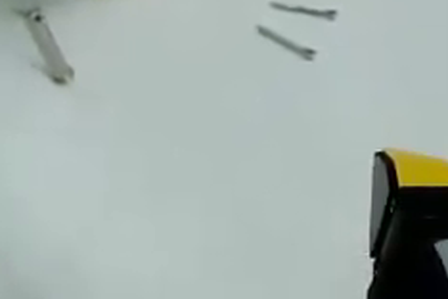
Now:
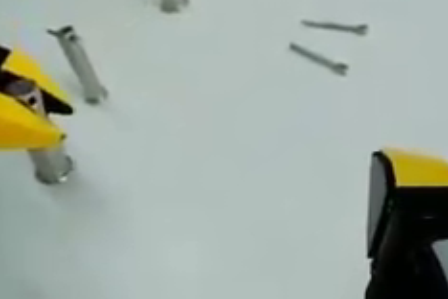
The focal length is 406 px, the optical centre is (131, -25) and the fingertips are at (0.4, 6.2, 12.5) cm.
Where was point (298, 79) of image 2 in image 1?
[266, 63]
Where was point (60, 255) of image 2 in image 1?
[33, 237]
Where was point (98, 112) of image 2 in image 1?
[65, 91]
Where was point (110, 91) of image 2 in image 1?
[76, 71]
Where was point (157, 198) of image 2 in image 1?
[126, 181]
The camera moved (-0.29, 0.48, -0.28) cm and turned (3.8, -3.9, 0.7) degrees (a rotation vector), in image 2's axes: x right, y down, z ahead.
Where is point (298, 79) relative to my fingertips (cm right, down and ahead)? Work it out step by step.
Same point in image 1: (266, 63)
Lens distortion: too large to triangulate
Depth by eye: about 24.3 cm
Right of the camera: about 10.9 cm
Down from the camera: about 6.8 cm
From the fingertips = (right, down, depth) - fingertips = (10.9, 6.8, 24.3) - (0.4, 6.2, 12.5) = (10.5, 0.6, 11.8) cm
Between the fingers? no
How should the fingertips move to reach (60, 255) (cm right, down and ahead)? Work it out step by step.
Same point in image 1: (33, 237)
Lens distortion: too large to triangulate
Depth by eye: about 17.8 cm
Right of the camera: about -3.8 cm
Down from the camera: about 15.1 cm
From the fingertips = (right, down, depth) - fingertips = (-3.8, 15.1, 17.8) - (0.4, 6.2, 12.5) = (-4.2, 8.9, 5.3) cm
Between the fingers? no
